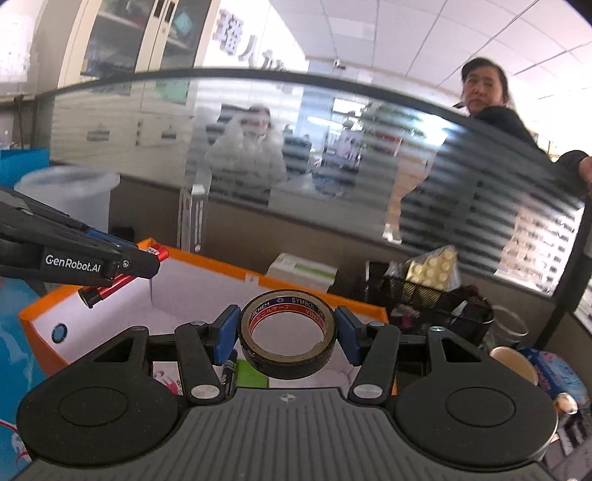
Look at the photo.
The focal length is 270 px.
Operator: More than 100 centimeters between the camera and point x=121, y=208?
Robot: No.
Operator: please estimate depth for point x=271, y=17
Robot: Approx. 238 centimeters.
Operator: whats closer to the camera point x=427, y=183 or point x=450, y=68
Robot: Point x=427, y=183.
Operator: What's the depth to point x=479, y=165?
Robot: Approx. 32 centimeters.
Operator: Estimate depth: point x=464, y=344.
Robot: Approx. 7 centimeters.
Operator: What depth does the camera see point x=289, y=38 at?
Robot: Approx. 305 centimeters.
